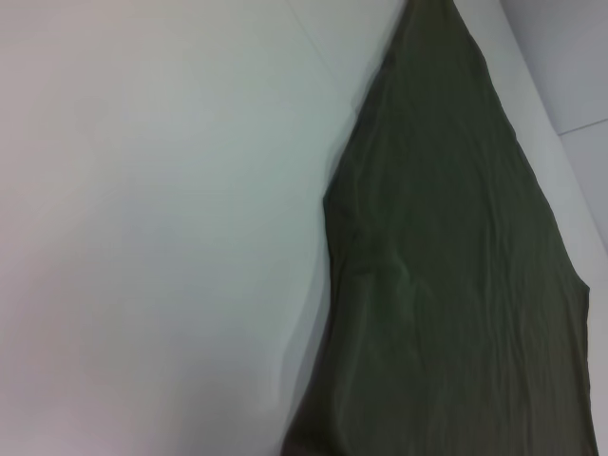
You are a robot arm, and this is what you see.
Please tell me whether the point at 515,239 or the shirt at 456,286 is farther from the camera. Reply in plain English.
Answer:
Checking the point at 515,239 against the shirt at 456,286, the farther from the camera turns out to be the point at 515,239.
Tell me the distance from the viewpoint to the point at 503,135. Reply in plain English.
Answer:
The point at 503,135 appears at a camera distance of 0.640 meters.
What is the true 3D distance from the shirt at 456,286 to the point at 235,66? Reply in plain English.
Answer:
A straight line from the shirt at 456,286 to the point at 235,66 would be 0.238 meters long.
